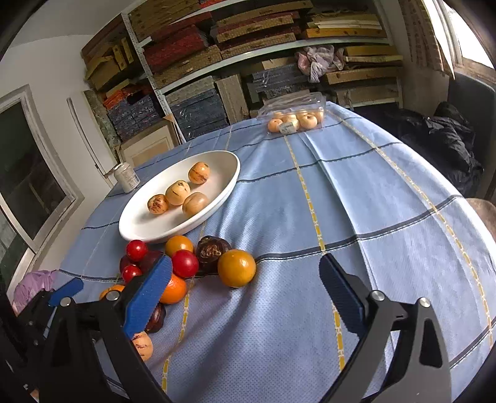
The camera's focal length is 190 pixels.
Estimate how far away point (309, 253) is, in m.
0.184
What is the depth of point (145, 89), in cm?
130.5
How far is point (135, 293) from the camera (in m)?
0.069
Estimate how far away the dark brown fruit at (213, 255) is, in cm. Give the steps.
True size ≈ 4.3 cm
Edges: (213, 236), (214, 273)
Apparent size = √((214 − 213)² + (273 − 236)²) = 37 px
Depth = focal length × true size ÷ apparent size = 190 × 4.3 ÷ 37 = 22.1 cm
